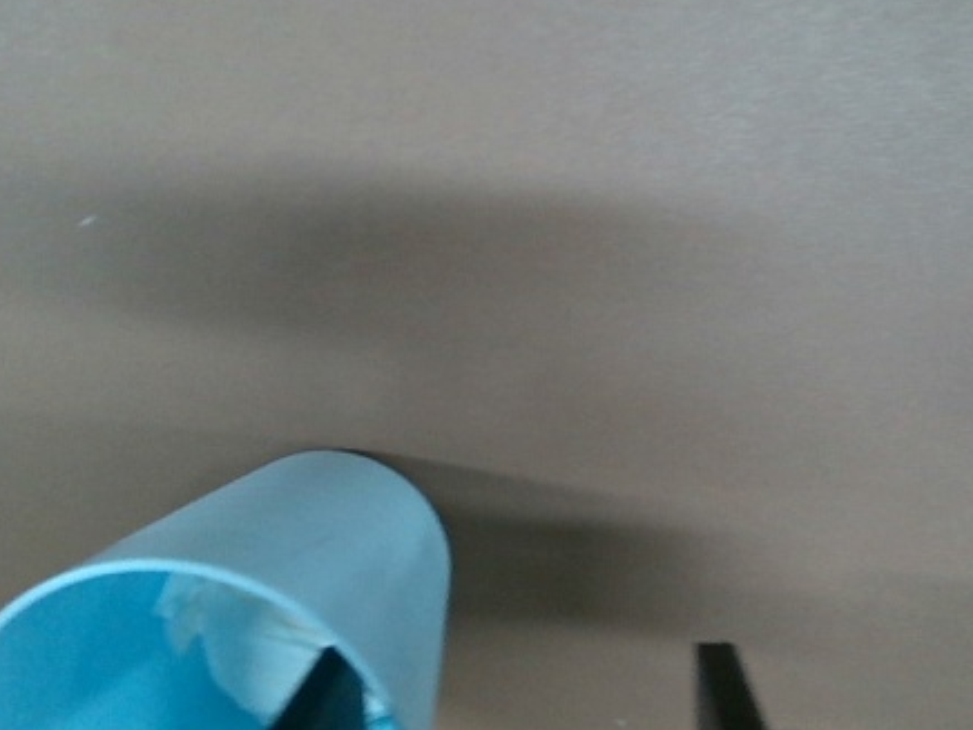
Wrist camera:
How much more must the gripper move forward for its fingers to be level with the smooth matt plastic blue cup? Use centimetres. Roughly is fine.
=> 3 cm
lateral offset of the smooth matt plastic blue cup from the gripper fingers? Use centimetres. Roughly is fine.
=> Left by 9 cm
